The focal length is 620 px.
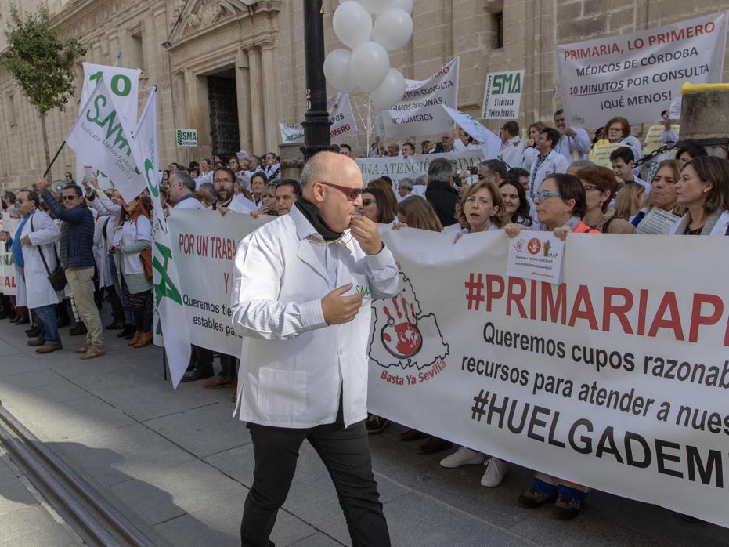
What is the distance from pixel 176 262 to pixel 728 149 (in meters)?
5.39

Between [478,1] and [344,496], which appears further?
[478,1]

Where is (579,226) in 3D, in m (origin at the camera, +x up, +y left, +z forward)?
(0.26, -1.16, 3.37)

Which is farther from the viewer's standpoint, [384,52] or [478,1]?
[478,1]

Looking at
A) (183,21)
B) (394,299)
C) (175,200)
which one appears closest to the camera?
(394,299)

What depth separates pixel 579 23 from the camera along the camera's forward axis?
405 inches

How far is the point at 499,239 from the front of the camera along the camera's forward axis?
11.1ft

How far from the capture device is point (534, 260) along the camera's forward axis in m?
3.21

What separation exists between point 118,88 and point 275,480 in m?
3.98

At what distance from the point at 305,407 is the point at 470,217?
6.61 ft

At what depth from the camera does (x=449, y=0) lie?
12.4 meters

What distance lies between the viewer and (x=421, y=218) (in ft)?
13.7

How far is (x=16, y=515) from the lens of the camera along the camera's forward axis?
3.47 metres

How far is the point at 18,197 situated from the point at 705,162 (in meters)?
7.09

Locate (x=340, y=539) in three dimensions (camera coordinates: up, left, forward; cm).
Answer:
(-134, 12, 312)

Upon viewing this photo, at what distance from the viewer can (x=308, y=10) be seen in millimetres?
5357

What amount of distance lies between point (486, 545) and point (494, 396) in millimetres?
753

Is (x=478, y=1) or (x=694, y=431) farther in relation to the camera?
(x=478, y=1)

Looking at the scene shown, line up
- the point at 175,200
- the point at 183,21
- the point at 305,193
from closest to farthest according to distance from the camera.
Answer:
the point at 305,193
the point at 175,200
the point at 183,21

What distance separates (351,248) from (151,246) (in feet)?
14.4

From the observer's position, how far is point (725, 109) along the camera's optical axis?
18.3ft

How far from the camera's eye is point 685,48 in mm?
6514

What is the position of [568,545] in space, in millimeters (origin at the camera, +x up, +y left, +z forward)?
(-1299, -971, 2986)
